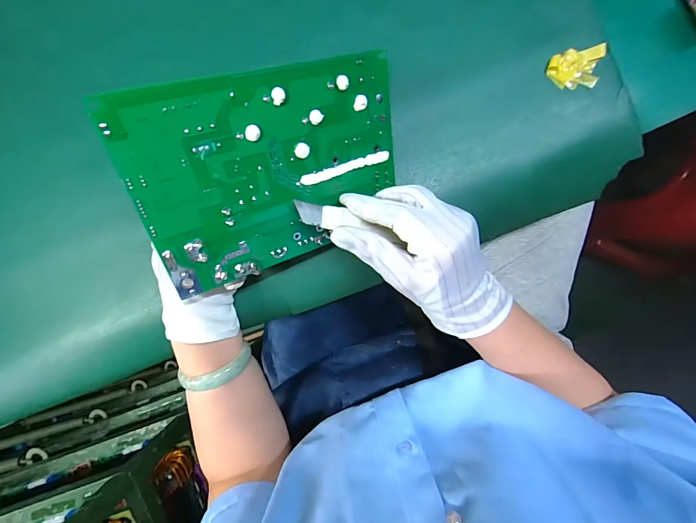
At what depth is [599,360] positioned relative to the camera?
3.822ft

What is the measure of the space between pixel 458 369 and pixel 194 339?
0.823ft

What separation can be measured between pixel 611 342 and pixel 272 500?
1.240 m

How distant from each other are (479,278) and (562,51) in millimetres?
235

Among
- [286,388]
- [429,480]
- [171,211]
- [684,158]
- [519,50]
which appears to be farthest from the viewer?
[684,158]

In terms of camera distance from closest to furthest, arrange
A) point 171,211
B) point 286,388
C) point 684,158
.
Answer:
1. point 171,211
2. point 286,388
3. point 684,158

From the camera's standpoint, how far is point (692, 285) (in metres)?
0.813

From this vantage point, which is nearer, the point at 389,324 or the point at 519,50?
the point at 519,50

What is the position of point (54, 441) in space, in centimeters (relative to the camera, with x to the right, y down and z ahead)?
(-53.9, 33.1, 62.4)

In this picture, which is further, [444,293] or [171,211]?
[444,293]

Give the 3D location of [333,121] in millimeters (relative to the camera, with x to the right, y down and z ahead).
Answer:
(-11, -106, 256)

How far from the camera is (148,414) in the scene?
0.618 metres

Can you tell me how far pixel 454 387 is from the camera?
1.063ft

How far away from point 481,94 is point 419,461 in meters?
0.332

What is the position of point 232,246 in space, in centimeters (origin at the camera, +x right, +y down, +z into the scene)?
(-8.7, -1.1, 25.6)

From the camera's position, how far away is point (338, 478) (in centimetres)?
27.4

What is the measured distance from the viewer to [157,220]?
225 mm

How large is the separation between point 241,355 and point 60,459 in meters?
0.406

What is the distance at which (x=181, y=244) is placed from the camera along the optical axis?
0.238m

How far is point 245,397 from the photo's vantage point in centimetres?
33.6

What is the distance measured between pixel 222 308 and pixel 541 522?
0.290 m

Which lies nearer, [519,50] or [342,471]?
[342,471]

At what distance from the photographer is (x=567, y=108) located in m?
0.329
